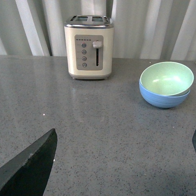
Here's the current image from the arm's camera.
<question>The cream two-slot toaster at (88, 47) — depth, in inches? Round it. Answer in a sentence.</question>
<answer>The cream two-slot toaster at (88, 47) is at a depth of 19 in.</answer>
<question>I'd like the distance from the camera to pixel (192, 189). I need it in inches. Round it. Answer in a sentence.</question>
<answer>The scene depth at pixel (192, 189) is 10 in.</answer>
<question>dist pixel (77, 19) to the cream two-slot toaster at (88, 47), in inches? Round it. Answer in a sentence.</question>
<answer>As the crow flies, pixel (77, 19) to the cream two-slot toaster at (88, 47) is 5 in.</answer>
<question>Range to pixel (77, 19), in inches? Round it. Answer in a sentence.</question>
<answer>The camera is separated from pixel (77, 19) by 21 in.</answer>
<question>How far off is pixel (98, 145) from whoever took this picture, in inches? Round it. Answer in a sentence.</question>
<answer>Pixel (98, 145) appears at a camera distance of 13 in.</answer>
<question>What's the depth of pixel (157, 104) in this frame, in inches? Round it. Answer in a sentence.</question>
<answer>The estimated depth of pixel (157, 104) from the camera is 16 in.</answer>
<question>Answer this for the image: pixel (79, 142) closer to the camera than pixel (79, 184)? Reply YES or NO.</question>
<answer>NO.</answer>
